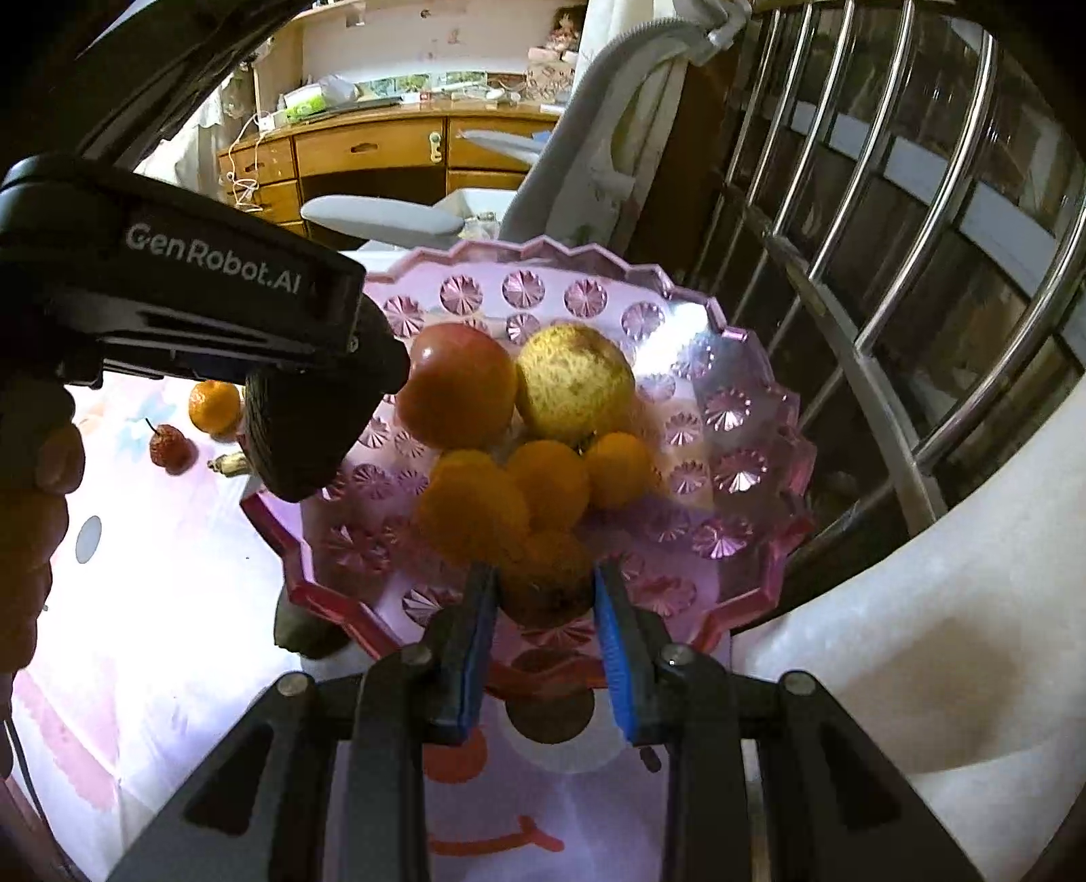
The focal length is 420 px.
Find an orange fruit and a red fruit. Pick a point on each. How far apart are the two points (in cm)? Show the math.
Orange fruit: pixel (548, 473), depth ≈ 18.0 cm
Red fruit: pixel (458, 396), depth ≈ 18.7 cm
Difference across the image ≈ 5.4 cm
Depth difference = 18.7 - 18.0 = 0.7 cm
Distance = sqrt(difference across the image^2 + depth difference^2) = sqrt(5.4^2 + 0.7^2) = 5.4 cm
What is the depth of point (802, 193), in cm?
33.4
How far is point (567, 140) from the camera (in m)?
0.35
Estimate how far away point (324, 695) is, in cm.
6.7
